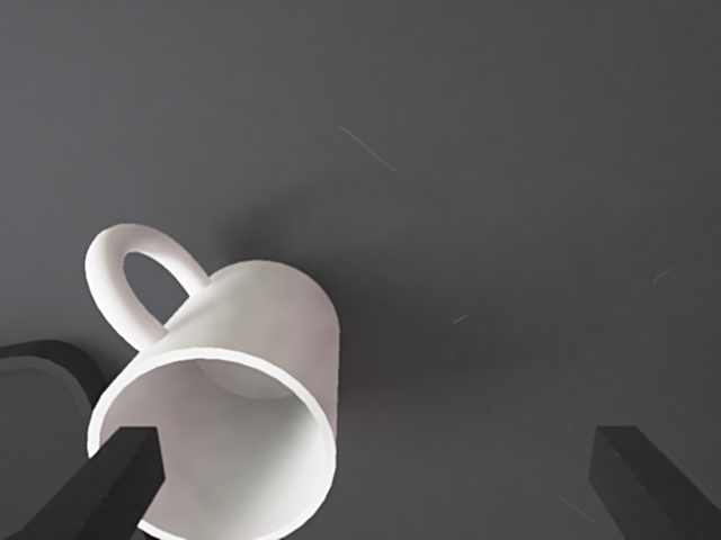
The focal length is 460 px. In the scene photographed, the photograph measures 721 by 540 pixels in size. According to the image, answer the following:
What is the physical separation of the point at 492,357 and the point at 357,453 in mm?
86

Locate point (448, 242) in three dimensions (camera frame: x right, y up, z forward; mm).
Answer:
(40, 12, 207)

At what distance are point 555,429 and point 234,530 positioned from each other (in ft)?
0.550

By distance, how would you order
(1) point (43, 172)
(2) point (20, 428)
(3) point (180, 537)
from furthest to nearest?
(2) point (20, 428), (1) point (43, 172), (3) point (180, 537)

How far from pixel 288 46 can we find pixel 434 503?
23.7 centimetres

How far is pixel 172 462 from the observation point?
0.550 ft

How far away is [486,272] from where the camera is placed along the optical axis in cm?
21.2

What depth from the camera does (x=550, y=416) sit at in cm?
23.7

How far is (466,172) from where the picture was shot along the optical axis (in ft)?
0.648

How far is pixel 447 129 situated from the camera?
192 mm

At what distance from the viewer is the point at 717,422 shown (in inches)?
9.47

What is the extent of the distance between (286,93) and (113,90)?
0.069 metres

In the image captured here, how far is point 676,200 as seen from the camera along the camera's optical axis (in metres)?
0.204

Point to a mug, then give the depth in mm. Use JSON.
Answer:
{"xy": [221, 407], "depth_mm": 209}

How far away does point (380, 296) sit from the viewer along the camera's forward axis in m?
0.214

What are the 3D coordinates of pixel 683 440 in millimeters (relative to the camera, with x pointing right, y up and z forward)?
(171, -90, 243)

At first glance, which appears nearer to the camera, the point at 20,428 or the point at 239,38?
the point at 239,38

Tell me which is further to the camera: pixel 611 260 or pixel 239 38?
pixel 611 260
